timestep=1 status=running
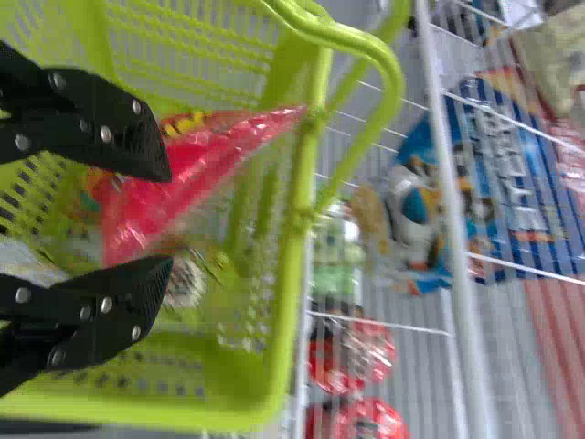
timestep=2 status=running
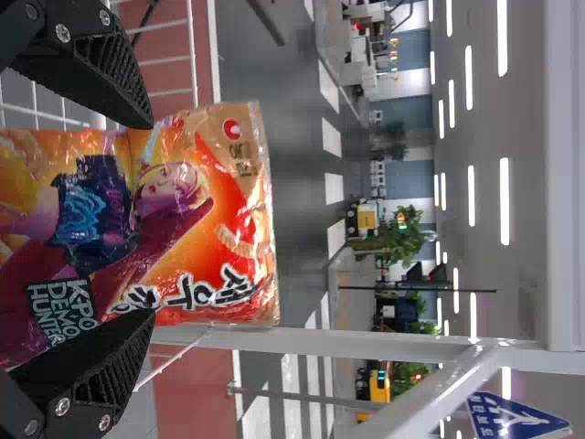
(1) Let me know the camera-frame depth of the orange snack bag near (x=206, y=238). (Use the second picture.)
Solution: 221 millimetres
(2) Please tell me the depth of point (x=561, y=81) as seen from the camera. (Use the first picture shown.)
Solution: 367 millimetres
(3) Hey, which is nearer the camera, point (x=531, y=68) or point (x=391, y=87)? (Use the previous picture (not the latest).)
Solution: Point (x=391, y=87)
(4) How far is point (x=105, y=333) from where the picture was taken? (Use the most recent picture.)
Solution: 131 millimetres
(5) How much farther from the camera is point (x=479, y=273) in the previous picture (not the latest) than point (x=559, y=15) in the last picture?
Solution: 197 millimetres
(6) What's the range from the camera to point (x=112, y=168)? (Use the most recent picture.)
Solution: 217 millimetres
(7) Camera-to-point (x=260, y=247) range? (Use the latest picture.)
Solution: 244 millimetres
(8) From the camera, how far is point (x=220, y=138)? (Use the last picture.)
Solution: 247 millimetres
